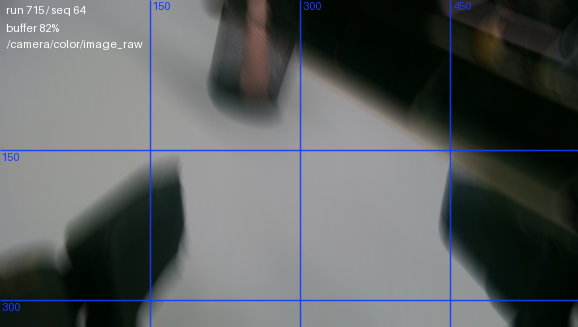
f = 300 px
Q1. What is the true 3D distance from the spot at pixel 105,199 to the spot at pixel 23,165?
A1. The estimated distance from the spot at pixel 23,165 to the spot at pixel 105,199 is 5.2 centimetres.

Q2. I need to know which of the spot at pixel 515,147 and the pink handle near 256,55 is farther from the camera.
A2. Of the spot at pixel 515,147 and the pink handle near 256,55, the one sitting further away is the spot at pixel 515,147.

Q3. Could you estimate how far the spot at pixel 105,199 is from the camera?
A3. From the look of it, the spot at pixel 105,199 is 17.4 centimetres from the camera.

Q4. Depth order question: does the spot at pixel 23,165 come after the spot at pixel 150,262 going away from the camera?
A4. yes

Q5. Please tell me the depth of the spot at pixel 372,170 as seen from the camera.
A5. In this image, the depth of the spot at pixel 372,170 is roughly 30.8 centimetres.

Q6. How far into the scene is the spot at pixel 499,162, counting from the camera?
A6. Relative to the camera, the spot at pixel 499,162 sits at a depth of 153.2 centimetres.

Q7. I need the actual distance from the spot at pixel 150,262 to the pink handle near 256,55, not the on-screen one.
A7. A straight line from the spot at pixel 150,262 to the pink handle near 256,55 would be 24.5 centimetres long.

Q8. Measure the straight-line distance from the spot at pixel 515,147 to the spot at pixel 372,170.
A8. The real-world distance between the spot at pixel 515,147 and the spot at pixel 372,170 is approximately 157.6 centimetres.

